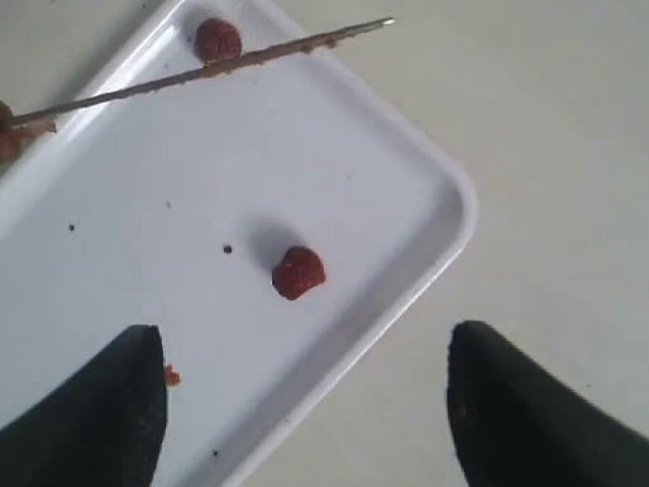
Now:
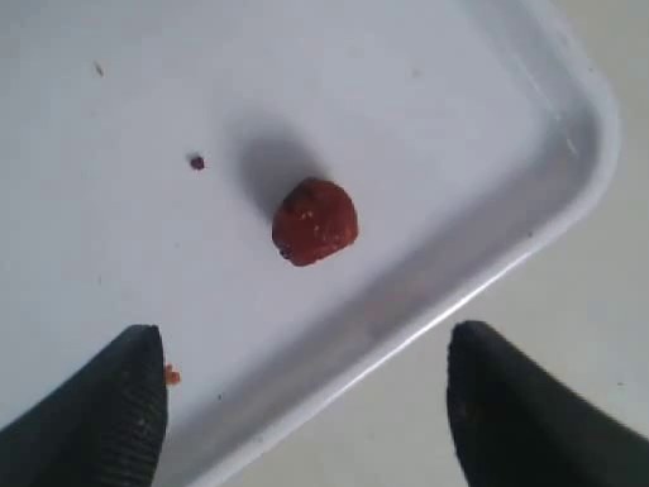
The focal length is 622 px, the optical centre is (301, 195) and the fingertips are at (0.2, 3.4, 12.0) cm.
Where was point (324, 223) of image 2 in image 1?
[299, 268]
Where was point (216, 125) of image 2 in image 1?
[236, 226]
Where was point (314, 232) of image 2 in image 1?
[294, 273]
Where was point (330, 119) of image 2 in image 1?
[303, 211]
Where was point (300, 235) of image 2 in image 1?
[287, 278]
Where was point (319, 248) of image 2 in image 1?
[300, 284]
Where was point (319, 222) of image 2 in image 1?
[296, 267]
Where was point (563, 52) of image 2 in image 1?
[425, 148]
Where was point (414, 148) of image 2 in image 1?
[355, 221]
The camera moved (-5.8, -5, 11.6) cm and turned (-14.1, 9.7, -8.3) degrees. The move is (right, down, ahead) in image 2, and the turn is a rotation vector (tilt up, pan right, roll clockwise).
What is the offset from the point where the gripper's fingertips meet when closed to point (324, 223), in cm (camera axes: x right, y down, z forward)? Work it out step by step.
In image 1: (299, 268)
Lens distortion: small
With the camera's turn undone = (299, 268) rotated by (14.1, -9.7, 8.3) degrees = (193, 105)
Shift in x = 193 - 324 = -131 px
Pixels from centre = 193 - 301 = -108 px
Depth = (focal length * move right - pixels from centre * move ahead) / shift = (622 * (-5.8) - (-108) * 11.6) / (-131) = (-3607.6 - (-1252.8)) / (-131) = -2354.8 / (-131) = 18.0 cm
Right of the camera = (x - centre x) * depth / focal length = (324 - 301) * 18.0 / 622 = 0.7 cm
Down from the camera = (y - centre y) * depth / focal length = (223 - 195) * 18.0 / 622 = 0.8 cm
From the fingertips = (right, down, depth) - fingertips = (0.7, 0.8, 18.0) - (0.2, 3.4, 12.0) = (0.5, -2.6, 6.0) cm
Between the fingers? no
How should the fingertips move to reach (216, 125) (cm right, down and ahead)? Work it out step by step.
In image 1: (236, 226)
Lens distortion: small
With the camera's turn undone = (236, 226) rotated by (14.1, -9.7, 8.3) degrees = (131, 52)
Shift in x = 131 - 216 = -85 px
Pixels from centre = 131 - 301 = -170 px
Depth = (focal length * move right - pixels from centre * move ahead) / shift = (622 * (-5.8) - (-170) * 11.6) / (-85) = (-3607.6 - (-1972)) / (-85) = -1635.6 / (-85) = 19.2 cm
Right of the camera = (x - centre x) * depth / focal length = (216 - 301) * 19.2 / 622 = -2.6 cm
Down from the camera = (y - centre y) * depth / focal length = (125 - 195) * 19.2 / 622 = -2.2 cm
From the fingertips = (right, down, depth) - fingertips = (-2.6, -2.2, 19.2) - (0.2, 3.4, 12.0) = (-2.8, -5.6, 7.2) cm
Between the fingers? no
